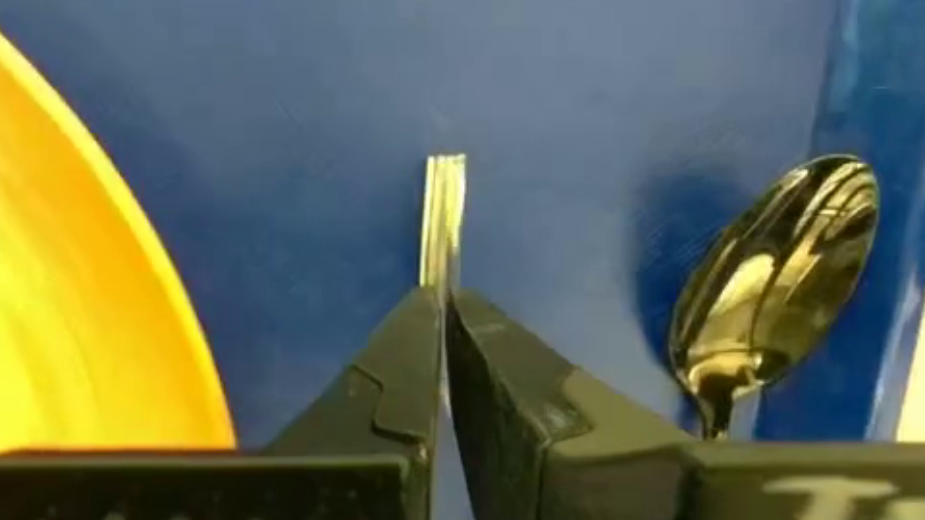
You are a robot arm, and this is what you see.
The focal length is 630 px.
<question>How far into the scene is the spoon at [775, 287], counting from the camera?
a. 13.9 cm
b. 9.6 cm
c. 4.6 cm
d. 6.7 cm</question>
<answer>a</answer>
